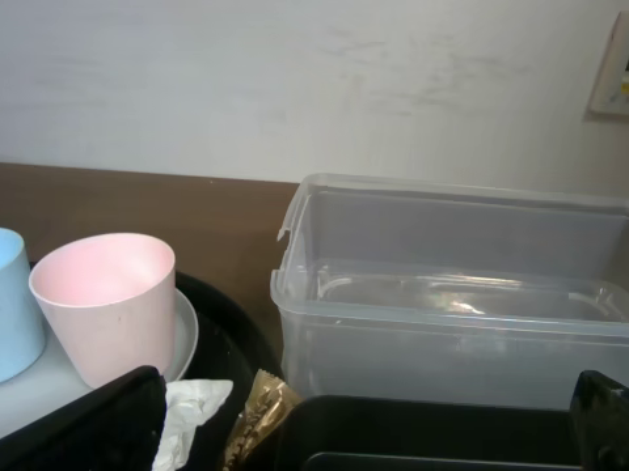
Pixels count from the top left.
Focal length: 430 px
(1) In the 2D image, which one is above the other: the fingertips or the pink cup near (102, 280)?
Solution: the pink cup near (102, 280)
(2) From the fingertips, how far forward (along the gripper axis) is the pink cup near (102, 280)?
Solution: ~18.3 cm
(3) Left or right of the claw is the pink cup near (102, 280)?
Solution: left
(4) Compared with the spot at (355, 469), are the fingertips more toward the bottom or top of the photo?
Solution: top
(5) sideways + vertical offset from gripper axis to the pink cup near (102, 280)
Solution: 18.6 cm to the left, 8.1 cm down
